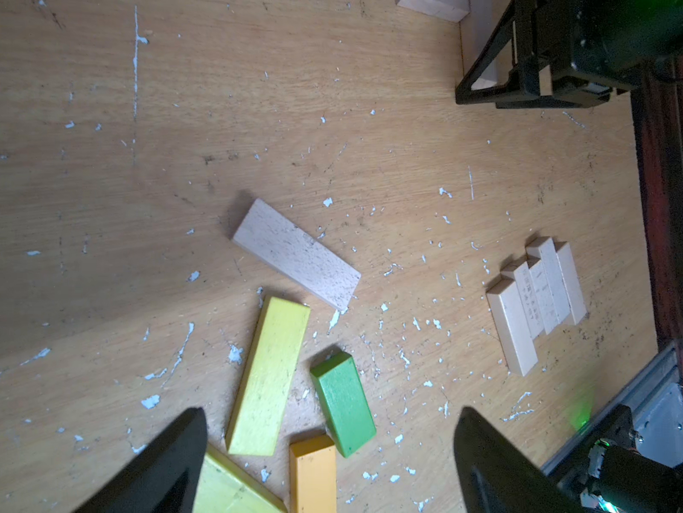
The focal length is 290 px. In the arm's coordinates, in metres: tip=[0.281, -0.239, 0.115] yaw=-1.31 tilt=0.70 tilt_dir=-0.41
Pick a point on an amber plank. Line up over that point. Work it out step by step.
Amber plank: pixel (313, 475)
Spot straight below the gripper: (253, 356)
Gap right in the picture ≈ 0.041 m
Gap up in the picture ≈ -0.077 m
Picture right, in the arm's axes = (cos(yaw), sin(yaw)) = (cos(-1.31), sin(-1.31)) = (0.258, -0.966)
Picture up, in the arm's axes = (-sin(yaw), cos(yaw)) = (0.966, 0.258)
Move = gap right * picture right + gap up * picture up = 0.041 * (0.258, -0.966) + (-0.077) * (0.966, 0.258) = (-0.064, -0.059) m
New position = tip + move = (0.281, -0.239) + (-0.064, -0.059) = (0.217, -0.298) m
Length of the move = sqrt((-0.064)^2 + (-0.059)^2) = 0.087 m
Already lined up (within 0.02 m)? 0.087 >= 0.02, so no
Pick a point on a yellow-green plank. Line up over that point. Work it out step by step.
Yellow-green plank: pixel (268, 377)
Spot straight below the gripper: (253, 356)
Gap right in the picture ≈ 0.009 m
Gap up in the picture ≈ -0.013 m
Picture right, in the arm's axes = (cos(yaw), sin(yaw)) = (cos(-1.31), sin(-1.31)) = (0.258, -0.966)
Picture up, in the arm's axes = (-sin(yaw), cos(yaw)) = (0.966, 0.258)
Move = gap right * picture right + gap up * picture up = 0.009 * (0.258, -0.966) + (-0.013) * (0.966, 0.258) = (-0.010, -0.012) m
New position = tip + move = (0.281, -0.239) + (-0.010, -0.012) = (0.271, -0.251) m
Length of the move = sqrt((-0.010)^2 + (-0.012)^2) = 0.016 m
Already lined up (within 0.02 m)? 0.016 < 0.02, so yes
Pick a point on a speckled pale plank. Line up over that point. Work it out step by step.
Speckled pale plank: pixel (298, 253)
Spot straight below the gripper: (253, 356)
Gap right in the picture ≈ 0.027 m
Gap up in the picture ≈ 0.060 m
Picture right, in the arm's axes = (cos(yaw), sin(yaw)) = (cos(-1.31), sin(-1.31)) = (0.258, -0.966)
Picture up, in the arm's axes = (-sin(yaw), cos(yaw)) = (0.966, 0.258)
Move = gap right * picture right + gap up * picture up = 0.027 * (0.258, -0.966) + 0.060 * (0.966, 0.258) = (0.065, -0.011) m
New position = tip + move = (0.281, -0.239) + (0.065, -0.011) = (0.346, -0.250) m
Length of the move = sqrt(0.065^2 + (-0.011)^2) = 0.066 m
Already lined up (within 0.02 m)? 0.066 >= 0.02, so no
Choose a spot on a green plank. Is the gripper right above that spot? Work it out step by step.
Green plank: pixel (342, 405)
Spot straight below the gripper: (253, 356)
Gap right in the picture ≈ 0.062 m
Gap up in the picture ≈ -0.037 m
Picture right, in the arm's axes = (cos(yaw), sin(yaw)) = (cos(-1.31), sin(-1.31)) = (0.258, -0.966)
Picture up, in the arm's axes = (-sin(yaw), cos(yaw)) = (0.966, 0.258)
Move = gap right * picture right + gap up * picture up = 0.062 * (0.258, -0.966) + (-0.037) * (0.966, 0.258) = (-0.020, -0.069) m
New position = tip + move = (0.281, -0.239) + (-0.020, -0.069) = (0.261, -0.308) m
Length of the move = sqrt((-0.020)^2 + (-0.069)^2) = 0.072 m
Lined up (within 0.02 m)? 0.072 >= 0.02, so no
